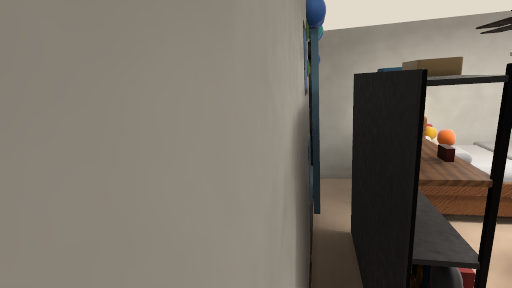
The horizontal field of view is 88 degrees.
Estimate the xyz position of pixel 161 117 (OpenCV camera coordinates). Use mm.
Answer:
(-60, -17, 166)

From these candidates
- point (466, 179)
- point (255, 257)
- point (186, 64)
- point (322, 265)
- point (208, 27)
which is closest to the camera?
point (186, 64)

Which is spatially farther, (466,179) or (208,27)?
(466,179)

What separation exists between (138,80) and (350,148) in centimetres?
509.1

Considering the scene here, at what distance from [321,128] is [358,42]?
1.583m

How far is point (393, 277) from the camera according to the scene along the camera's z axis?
1441 millimetres

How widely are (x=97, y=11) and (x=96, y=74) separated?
0.094 ft

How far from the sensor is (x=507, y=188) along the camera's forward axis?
3.100 metres

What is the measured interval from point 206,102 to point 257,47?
24.5 cm

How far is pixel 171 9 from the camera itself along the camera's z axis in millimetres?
179

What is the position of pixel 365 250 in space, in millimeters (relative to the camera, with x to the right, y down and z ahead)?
(954, 928, 2297)

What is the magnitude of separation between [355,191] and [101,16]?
9.941 ft

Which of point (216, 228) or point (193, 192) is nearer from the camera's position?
point (193, 192)

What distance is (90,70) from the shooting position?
11.4cm

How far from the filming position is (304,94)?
82.18 inches

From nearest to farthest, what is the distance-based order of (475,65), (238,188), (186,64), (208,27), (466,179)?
(186,64) → (208,27) → (238,188) → (466,179) → (475,65)

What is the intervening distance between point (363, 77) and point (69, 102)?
246.1 cm

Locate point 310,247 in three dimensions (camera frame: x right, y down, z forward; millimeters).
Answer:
(615, 1168, 2976)

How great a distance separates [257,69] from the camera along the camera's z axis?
43.8cm

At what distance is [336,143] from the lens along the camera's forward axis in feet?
16.180

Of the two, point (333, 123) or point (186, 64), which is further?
point (333, 123)

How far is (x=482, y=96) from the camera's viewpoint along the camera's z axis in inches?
167.14

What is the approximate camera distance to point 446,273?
1324 millimetres
